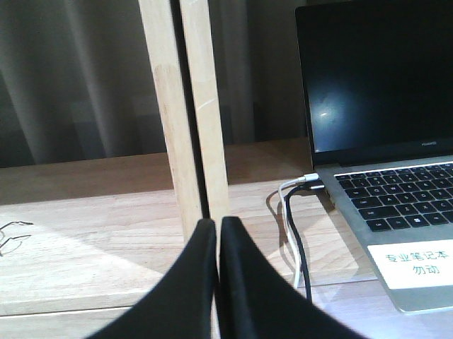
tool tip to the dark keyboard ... 33.5 cm
